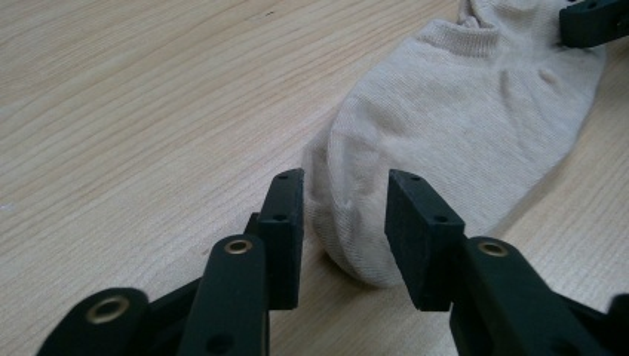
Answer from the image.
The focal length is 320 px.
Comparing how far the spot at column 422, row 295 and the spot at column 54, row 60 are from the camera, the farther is the spot at column 54, row 60.
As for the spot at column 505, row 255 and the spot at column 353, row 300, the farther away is the spot at column 353, row 300.
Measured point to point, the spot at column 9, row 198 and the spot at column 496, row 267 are 18.2 cm apart.
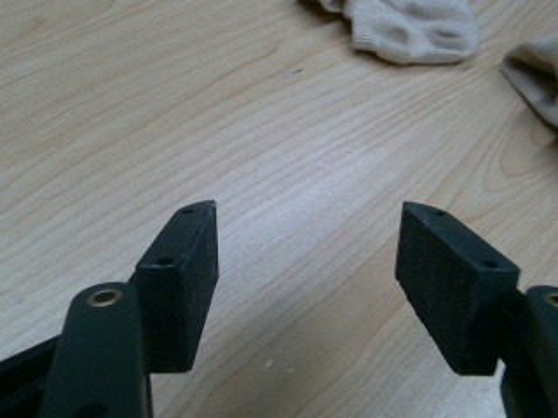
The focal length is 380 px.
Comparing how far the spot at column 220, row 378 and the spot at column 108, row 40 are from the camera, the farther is the spot at column 108, row 40.
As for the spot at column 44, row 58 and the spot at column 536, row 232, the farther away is the spot at column 44, row 58.
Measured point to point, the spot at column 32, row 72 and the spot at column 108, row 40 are 4.2 cm apart.
